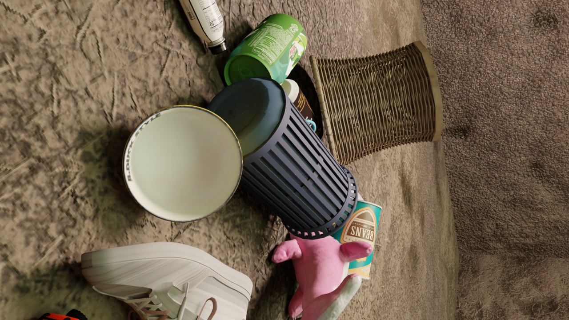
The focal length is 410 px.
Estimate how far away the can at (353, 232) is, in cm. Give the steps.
Edges: (360, 199), (347, 274)
Real size: about 15.4 cm
Size in the image = sqrt((360 - 347)^2 + (274 - 199)^2) = 76 px
Depth = focal length * real size / size in the image = 410 * 15.4 / 76 = 83.1 cm
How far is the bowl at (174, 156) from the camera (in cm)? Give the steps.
Edges: (122, 163), (242, 163)
Real size: about 12.7 cm
Size in the image = 242 - 122 = 120 px
Depth = focal length * real size / size in the image = 410 * 12.7 / 120 = 43.4 cm
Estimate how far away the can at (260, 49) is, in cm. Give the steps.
Edges: (294, 18), (227, 85)
Real size: about 14.2 cm
Size in the image = sqrt((294 - 227)^2 + (85 - 18)^2) = 95 px
Depth = focal length * real size / size in the image = 410 * 14.2 / 95 = 61.3 cm
